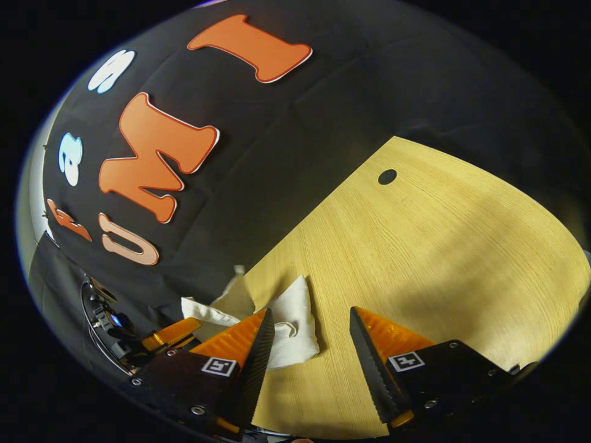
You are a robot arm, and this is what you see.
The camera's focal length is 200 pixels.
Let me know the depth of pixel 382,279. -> approx. 30.3 centimetres
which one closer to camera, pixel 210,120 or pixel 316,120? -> pixel 210,120
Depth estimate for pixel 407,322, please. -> approx. 22.0 centimetres
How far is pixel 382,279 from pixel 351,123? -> approx. 43.1 centimetres
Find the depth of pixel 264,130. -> approx. 41.7 centimetres
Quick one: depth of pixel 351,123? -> approx. 44.5 centimetres
